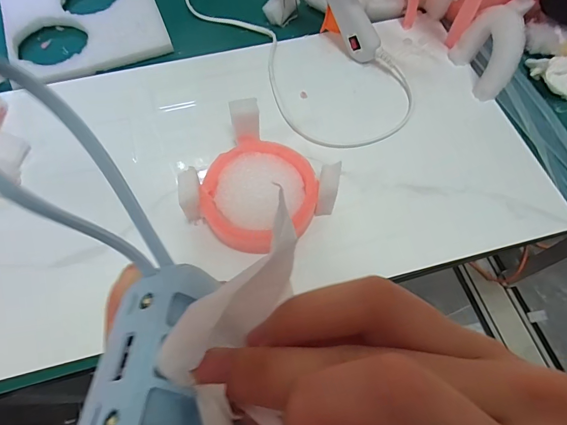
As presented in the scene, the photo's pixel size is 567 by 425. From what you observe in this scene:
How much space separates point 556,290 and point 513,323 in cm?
16.4

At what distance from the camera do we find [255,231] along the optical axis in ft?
1.008

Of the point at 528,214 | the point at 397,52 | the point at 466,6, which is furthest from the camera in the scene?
the point at 397,52

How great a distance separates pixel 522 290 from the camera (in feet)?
3.577

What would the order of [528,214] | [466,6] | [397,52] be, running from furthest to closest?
[397,52], [466,6], [528,214]

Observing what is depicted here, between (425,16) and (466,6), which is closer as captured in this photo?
(466,6)

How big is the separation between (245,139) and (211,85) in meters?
0.112

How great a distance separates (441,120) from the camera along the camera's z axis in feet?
1.266

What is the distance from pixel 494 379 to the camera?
0.290 ft

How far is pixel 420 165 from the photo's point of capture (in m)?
0.359

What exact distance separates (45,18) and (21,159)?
0.664ft

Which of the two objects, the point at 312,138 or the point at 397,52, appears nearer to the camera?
the point at 312,138

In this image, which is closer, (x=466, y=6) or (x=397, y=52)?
(x=466, y=6)

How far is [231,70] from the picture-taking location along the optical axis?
1.355 ft

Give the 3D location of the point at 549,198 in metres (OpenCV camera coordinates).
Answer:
(0.244, -0.013, 0.355)

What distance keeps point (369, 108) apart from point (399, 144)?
5.5 cm

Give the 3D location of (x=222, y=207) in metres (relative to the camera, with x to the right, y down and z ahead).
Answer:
(-0.052, -0.004, 0.311)

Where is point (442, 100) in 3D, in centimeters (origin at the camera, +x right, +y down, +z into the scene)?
(16.5, -11.7, 39.7)

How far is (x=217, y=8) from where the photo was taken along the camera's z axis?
47.1 cm

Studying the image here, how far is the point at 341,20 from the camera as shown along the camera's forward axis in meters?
0.399

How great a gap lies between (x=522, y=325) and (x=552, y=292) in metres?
0.134

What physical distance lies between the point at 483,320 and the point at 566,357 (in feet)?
0.685

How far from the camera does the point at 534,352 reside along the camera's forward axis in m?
1.002
